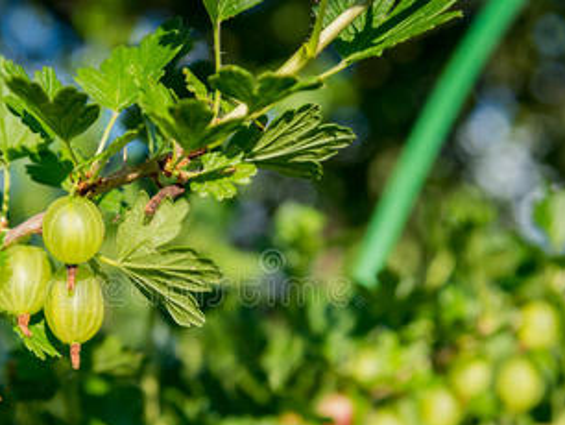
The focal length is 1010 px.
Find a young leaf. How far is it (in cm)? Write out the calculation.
Location: (163, 263)
Endpoints: (133, 206), (200, 324)
Size in the image = sqrt((200 - 133)**2 + (324 - 206)**2) = 136 px
True size ~ 3.3 cm
Distance from the camera = focal length * true size / size in the image = 1010 * 3.3 / 136 = 24.5 cm
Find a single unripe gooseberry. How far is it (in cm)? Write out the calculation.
Location: (74, 309)
Endpoints: (72, 364), (80, 268)
Size in the image = sqrt((80 - 72)**2 + (364 - 268)**2) = 96 px
True size ~ 2.3 cm
Distance from the camera = focal length * true size / size in the image = 1010 * 2.3 / 96 = 24.2 cm
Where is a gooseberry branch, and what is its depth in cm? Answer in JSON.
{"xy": [10, 239], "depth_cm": 24.8}
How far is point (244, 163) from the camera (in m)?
0.246
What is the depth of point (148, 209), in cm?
24.6
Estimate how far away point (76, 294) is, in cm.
24.3
